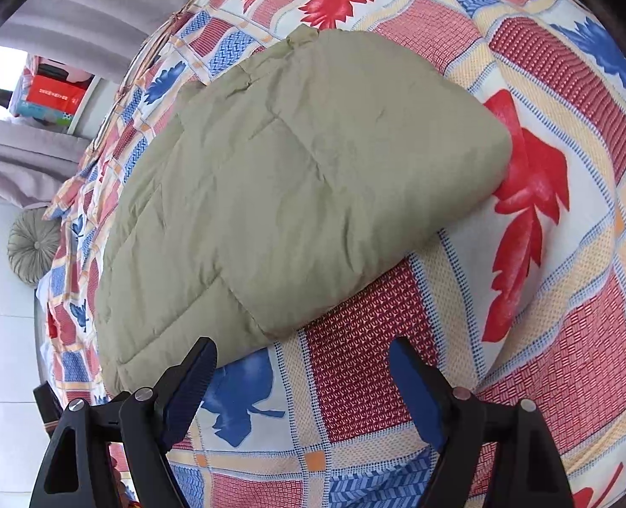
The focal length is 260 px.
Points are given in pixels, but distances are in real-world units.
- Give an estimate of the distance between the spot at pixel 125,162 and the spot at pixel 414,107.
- Somewhere around 58.6 cm.
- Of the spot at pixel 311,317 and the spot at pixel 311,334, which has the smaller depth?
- Pretty sure it's the spot at pixel 311,317.
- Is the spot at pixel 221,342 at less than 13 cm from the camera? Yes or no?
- No
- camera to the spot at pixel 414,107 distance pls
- I'd estimate 12.4 cm.
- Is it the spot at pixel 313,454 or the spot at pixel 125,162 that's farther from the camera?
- It's the spot at pixel 125,162.
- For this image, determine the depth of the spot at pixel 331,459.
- Close to 14.9 cm.
